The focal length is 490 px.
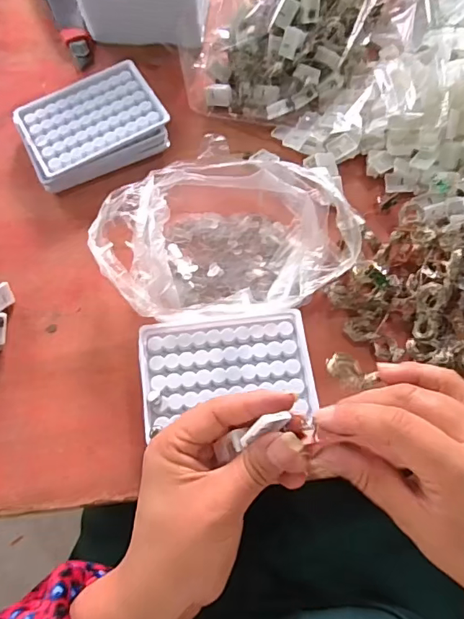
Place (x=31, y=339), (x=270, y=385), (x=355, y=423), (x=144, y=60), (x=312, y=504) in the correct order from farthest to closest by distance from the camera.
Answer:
1. (x=144, y=60)
2. (x=312, y=504)
3. (x=31, y=339)
4. (x=270, y=385)
5. (x=355, y=423)

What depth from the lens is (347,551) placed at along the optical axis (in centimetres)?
43.2

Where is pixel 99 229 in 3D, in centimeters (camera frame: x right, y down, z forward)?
(-11.3, -6.8, 41.7)

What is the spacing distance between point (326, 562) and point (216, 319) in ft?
0.789

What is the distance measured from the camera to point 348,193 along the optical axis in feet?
1.597

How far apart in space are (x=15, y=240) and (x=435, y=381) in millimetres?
382

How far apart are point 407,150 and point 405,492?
36.0 cm

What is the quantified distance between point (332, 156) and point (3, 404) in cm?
37.5

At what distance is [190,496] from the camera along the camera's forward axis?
0.842 feet

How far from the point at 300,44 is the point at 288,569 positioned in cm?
50.2

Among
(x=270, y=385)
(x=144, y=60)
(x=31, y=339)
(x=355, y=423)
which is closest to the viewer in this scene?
(x=355, y=423)

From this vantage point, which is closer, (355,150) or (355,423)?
(355,423)

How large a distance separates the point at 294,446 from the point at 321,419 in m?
0.020

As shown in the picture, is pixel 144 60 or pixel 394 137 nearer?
pixel 394 137

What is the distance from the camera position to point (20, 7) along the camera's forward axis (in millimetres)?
590

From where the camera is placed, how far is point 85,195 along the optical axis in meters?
0.486

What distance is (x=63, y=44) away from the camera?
55.3 centimetres

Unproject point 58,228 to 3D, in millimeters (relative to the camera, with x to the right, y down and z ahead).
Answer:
(-167, -78, 470)

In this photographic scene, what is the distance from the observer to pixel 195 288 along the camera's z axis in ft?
1.437

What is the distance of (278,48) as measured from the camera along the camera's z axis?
0.496 metres

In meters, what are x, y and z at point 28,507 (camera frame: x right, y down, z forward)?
(-0.152, 0.148, 0.366)

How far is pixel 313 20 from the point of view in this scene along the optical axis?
480 millimetres

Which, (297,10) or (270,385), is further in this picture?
(297,10)
